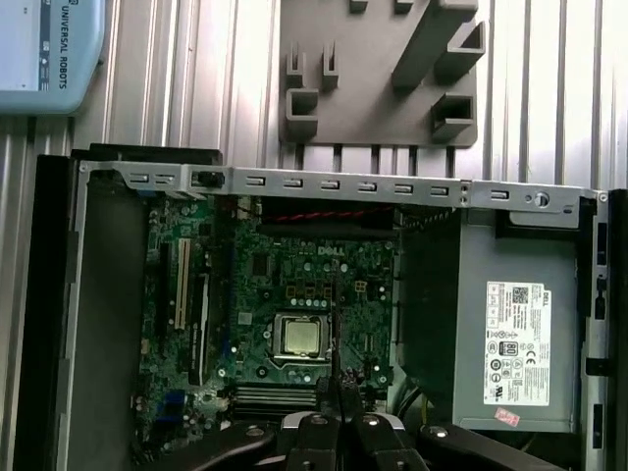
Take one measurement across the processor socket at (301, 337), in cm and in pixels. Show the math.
True size ≈ 4.6 cm
Edges: (300, 360), (303, 313)
Apparent size = sqrt((303 - 300)^2 + (360 - 313)^2) = 47 px
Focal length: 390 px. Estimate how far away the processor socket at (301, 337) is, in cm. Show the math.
Depth = focal length * true size / apparent size = 390 * 4.6 / 47 = 38.2 cm
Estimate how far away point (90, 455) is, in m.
0.27
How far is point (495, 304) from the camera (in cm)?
24.6
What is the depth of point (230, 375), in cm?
37.9
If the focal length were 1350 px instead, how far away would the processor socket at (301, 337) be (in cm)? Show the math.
Depth = focal length * true size / apparent size = 1350 * 4.6 / 47 = 132.1 cm
